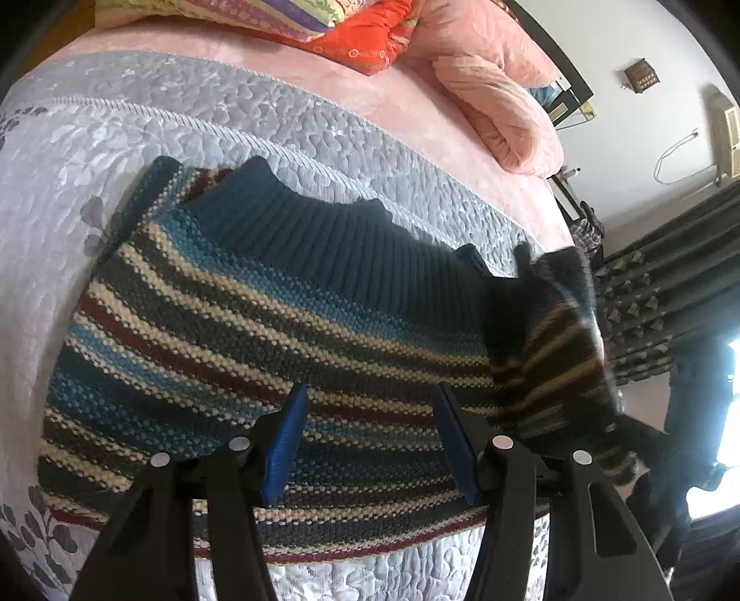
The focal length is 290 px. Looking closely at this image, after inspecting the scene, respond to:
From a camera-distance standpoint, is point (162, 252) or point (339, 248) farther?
point (339, 248)

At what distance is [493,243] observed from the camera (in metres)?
0.396

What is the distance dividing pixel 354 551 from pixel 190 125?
360 mm

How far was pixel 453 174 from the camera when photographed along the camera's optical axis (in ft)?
1.338

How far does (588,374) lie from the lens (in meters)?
0.147

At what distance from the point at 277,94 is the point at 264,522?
0.405 m

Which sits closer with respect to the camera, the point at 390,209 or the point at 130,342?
the point at 130,342

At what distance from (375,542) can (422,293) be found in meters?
0.187

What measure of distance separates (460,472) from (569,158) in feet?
7.029

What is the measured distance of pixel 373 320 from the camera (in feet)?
0.640

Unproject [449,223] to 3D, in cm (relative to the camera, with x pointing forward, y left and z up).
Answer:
(34.9, -10.5, 11.9)

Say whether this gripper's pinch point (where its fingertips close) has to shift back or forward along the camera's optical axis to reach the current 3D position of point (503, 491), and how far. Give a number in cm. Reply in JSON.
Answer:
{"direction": "back", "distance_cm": 7.4}

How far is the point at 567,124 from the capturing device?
1112mm

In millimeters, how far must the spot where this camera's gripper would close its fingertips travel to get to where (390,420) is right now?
57

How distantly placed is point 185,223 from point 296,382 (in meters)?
0.115

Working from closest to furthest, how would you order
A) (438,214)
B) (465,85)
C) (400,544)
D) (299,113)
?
1. (400,544)
2. (299,113)
3. (438,214)
4. (465,85)

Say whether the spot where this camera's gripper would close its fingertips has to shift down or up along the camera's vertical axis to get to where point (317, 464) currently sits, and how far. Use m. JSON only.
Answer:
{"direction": "down", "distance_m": 0.049}

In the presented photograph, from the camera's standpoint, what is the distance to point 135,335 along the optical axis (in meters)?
0.112

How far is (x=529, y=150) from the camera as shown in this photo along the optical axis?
0.499 m

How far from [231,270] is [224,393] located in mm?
70

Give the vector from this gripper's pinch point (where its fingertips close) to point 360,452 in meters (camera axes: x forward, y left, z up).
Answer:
(0.026, 0.005, -0.048)

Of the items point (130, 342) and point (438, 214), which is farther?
point (438, 214)

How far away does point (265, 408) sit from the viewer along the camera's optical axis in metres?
0.139

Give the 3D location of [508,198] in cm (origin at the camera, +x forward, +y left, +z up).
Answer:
(51.6, -29.5, 24.6)

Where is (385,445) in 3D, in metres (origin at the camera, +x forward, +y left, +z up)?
(0.166, -0.011, -0.083)

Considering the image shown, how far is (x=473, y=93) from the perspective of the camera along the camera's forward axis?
1.615 feet

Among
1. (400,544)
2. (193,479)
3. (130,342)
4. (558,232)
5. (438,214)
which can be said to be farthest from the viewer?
(558,232)
